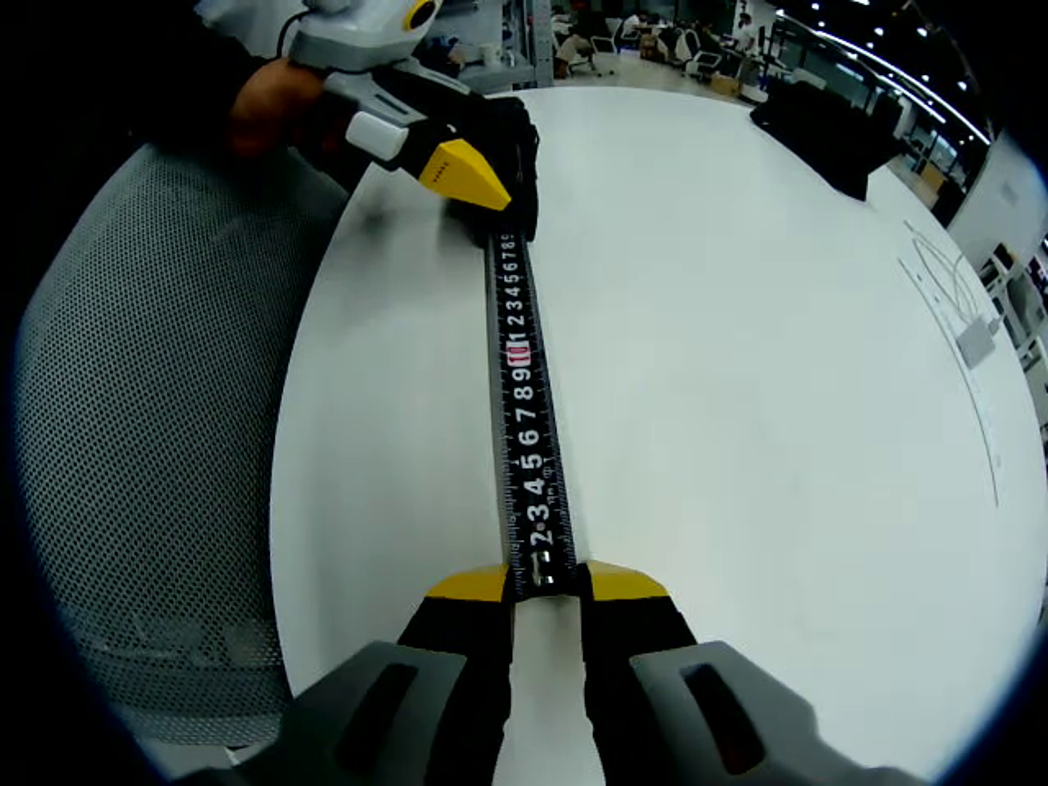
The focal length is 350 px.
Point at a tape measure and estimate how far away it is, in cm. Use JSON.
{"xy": [533, 492], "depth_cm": 12.7}
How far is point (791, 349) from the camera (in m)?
0.16
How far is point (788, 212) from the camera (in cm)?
22.2
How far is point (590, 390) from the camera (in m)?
0.16
